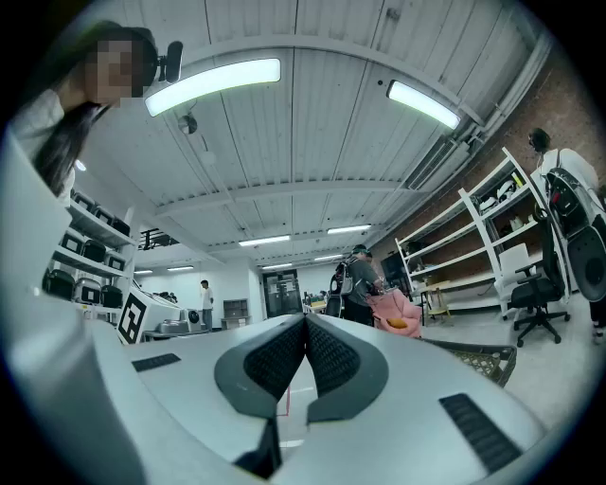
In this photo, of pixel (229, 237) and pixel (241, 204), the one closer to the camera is pixel (241, 204).
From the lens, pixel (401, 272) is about 368 cm away.
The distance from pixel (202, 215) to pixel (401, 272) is 534 cm.
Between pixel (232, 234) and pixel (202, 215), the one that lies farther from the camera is pixel (232, 234).
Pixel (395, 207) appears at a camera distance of 374 cm.
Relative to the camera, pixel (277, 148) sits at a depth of 175 cm.
